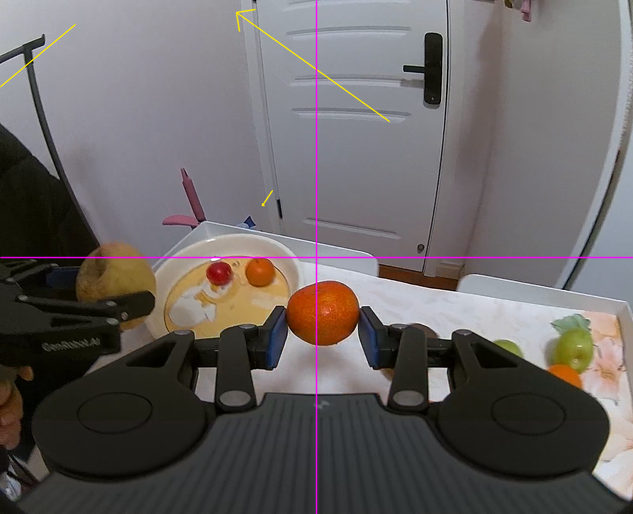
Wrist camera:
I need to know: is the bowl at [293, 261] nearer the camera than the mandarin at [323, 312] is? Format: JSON {"estimate": false}
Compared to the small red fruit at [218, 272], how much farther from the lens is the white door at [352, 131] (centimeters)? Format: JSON {"estimate_cm": 78.3}
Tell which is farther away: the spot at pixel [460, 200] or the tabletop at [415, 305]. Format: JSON {"estimate": "spot at pixel [460, 200]"}
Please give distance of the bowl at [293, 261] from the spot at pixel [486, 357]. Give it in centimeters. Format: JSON {"estimate_cm": 29.4}
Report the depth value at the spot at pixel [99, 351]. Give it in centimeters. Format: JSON {"estimate_cm": 10.8}
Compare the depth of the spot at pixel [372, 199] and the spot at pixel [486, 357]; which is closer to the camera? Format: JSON {"estimate": "spot at pixel [486, 357]"}
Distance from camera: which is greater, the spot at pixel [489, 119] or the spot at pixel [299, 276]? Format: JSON {"estimate": "spot at pixel [489, 119]"}
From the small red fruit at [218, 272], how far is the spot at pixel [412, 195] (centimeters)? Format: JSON {"estimate_cm": 102.6}
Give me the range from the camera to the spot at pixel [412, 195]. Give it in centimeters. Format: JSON {"estimate_cm": 120.8}
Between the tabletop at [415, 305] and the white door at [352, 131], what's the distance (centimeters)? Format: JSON {"estimate_cm": 96.6}
